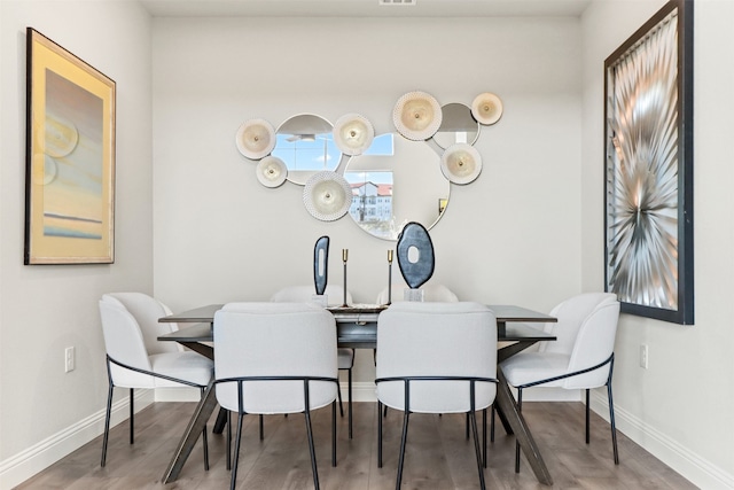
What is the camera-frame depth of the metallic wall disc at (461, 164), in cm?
376.4
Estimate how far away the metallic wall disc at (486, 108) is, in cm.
378.3
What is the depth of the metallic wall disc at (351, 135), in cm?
378.3
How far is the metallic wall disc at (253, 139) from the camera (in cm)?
379.3
